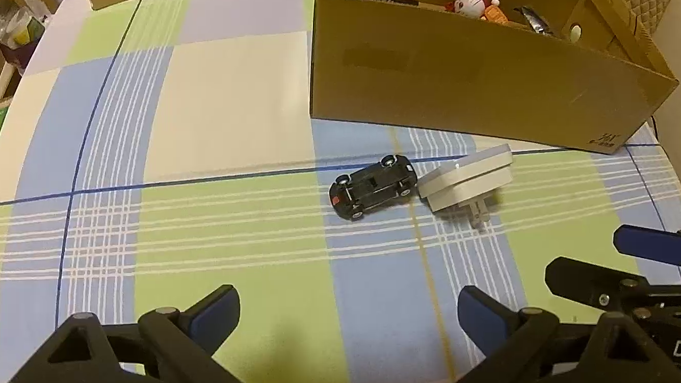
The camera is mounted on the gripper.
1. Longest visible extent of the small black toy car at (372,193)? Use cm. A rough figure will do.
about 7 centimeters
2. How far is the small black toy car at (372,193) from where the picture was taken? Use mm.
about 282 millimeters
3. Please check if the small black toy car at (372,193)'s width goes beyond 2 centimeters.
yes
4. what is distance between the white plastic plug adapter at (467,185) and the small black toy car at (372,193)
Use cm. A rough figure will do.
about 7 centimeters
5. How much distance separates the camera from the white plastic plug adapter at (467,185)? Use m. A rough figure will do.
about 0.25 meters
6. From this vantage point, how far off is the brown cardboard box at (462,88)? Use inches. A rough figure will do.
about 11 inches
